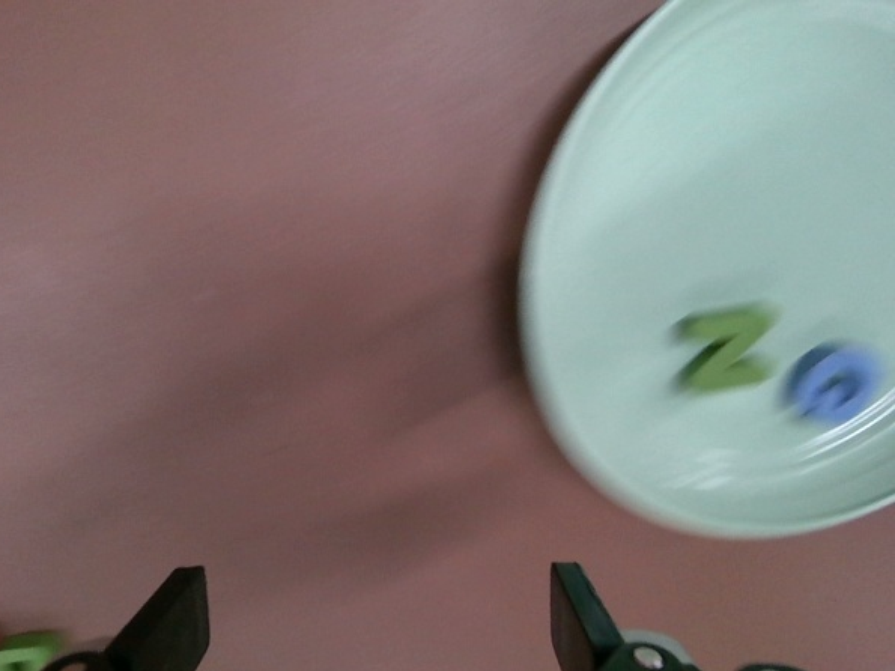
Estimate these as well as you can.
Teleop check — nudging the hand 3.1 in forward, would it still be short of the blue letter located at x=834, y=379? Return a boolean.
false
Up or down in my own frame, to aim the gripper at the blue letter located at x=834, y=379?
Go up.
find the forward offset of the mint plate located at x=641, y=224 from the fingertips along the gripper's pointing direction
Around 4.8 cm to go.
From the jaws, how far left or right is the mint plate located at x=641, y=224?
I'd say 8.9 cm right.
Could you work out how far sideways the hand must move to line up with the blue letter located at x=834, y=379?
Close to 17.0 cm right.
